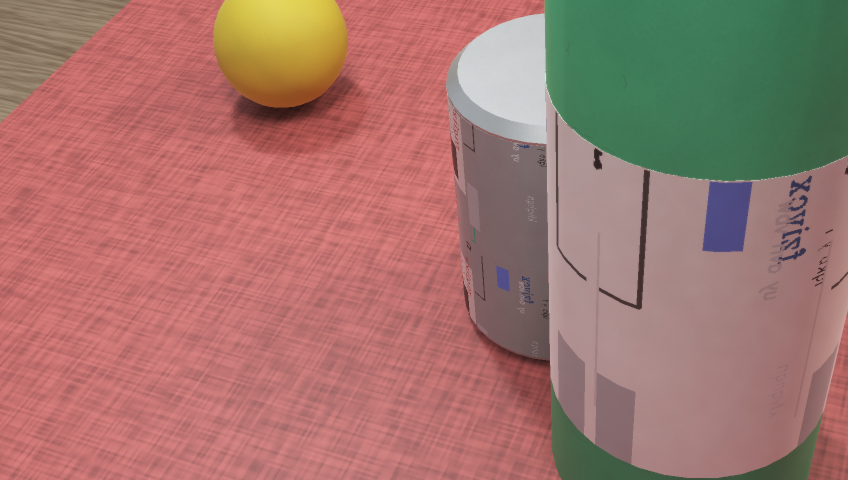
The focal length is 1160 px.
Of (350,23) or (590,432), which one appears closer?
(590,432)

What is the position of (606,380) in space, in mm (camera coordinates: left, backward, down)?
(-52, -332, 40)

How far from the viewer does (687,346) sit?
0.306 metres

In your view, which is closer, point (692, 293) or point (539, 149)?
point (692, 293)

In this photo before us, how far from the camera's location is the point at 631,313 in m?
0.307

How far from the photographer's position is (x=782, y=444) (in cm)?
34.2

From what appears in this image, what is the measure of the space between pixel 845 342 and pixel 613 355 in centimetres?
14.9

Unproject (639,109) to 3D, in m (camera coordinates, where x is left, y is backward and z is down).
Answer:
(-0.049, -0.262, -0.030)

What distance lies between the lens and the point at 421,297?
465 mm

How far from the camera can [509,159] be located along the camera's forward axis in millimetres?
370

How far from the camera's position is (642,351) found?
0.314 meters

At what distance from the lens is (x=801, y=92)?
250mm

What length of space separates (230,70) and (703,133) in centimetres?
32.3

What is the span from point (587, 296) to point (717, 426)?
0.054 meters

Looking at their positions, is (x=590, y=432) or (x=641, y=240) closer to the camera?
(x=641, y=240)

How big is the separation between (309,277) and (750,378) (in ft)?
0.707

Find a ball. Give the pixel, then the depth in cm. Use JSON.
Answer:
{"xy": [280, 48], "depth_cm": 52.5}

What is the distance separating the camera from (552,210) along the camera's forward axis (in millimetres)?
320
